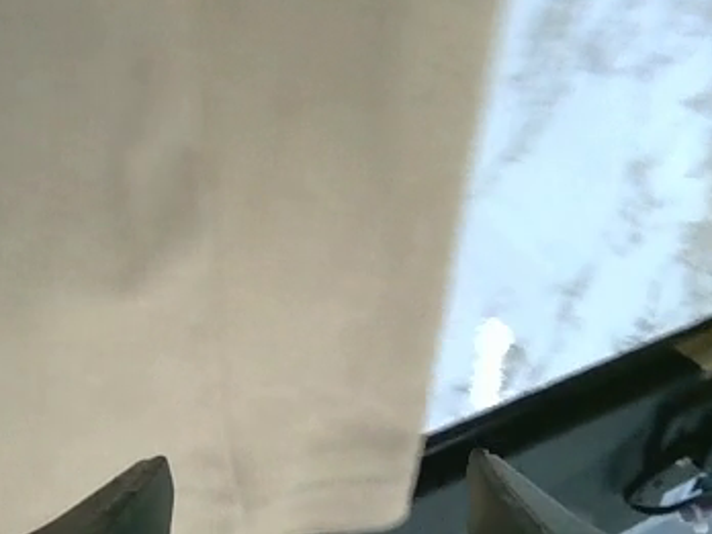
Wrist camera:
The side-to-side move that centers the gripper on the tan cloth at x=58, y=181 is 55 millimeters to the left.
The remaining forward travel before the fingers are even with the tan cloth is 60 millimeters.
